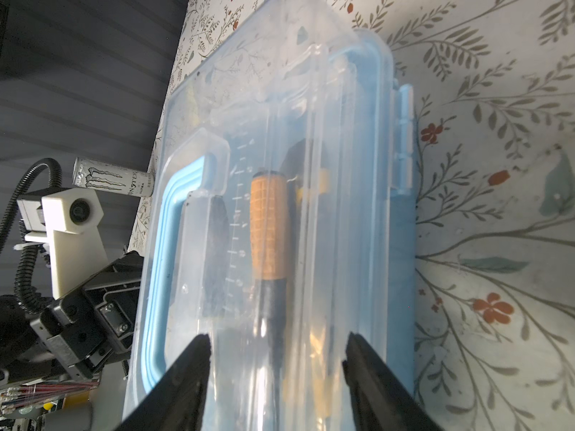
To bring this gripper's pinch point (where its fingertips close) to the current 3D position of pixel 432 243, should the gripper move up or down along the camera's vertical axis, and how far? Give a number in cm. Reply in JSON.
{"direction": "up", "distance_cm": 3.2}

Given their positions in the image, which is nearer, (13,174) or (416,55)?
(416,55)

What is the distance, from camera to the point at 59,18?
0.466 m

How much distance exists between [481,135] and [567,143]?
3.5cm

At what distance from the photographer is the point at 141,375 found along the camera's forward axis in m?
0.137

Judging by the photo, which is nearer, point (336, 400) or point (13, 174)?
point (336, 400)

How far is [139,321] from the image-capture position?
0.147 meters

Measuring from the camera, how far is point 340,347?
0.310ft

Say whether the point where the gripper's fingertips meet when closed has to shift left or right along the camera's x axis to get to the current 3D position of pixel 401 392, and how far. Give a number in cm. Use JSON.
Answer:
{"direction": "right", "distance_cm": 3.5}

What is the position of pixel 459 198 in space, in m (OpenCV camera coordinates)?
(0.105, -0.010, 0.152)

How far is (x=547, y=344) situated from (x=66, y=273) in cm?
31.8

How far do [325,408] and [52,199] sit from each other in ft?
0.749

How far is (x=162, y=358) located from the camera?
0.446ft

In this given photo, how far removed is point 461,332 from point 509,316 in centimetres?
2.5

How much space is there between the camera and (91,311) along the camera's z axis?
196 millimetres

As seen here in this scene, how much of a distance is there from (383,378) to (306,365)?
0.026 metres

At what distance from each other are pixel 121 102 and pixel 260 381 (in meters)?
0.706

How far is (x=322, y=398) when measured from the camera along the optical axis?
0.089m

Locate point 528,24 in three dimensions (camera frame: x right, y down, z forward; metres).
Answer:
(0.137, -0.102, 0.140)

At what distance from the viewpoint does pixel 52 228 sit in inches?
7.32

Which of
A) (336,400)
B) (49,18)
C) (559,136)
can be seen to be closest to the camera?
(336,400)

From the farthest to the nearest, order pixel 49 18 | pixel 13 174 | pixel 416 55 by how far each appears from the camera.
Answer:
pixel 13 174 > pixel 49 18 > pixel 416 55

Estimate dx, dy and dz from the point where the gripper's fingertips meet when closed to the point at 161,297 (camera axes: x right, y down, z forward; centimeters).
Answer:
(-6.9, -0.4, 4.4)

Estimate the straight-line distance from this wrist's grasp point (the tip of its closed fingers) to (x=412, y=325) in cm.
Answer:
10.6

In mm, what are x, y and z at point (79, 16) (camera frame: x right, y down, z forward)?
(-435, -391, 482)

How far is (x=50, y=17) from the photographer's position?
18.00 inches
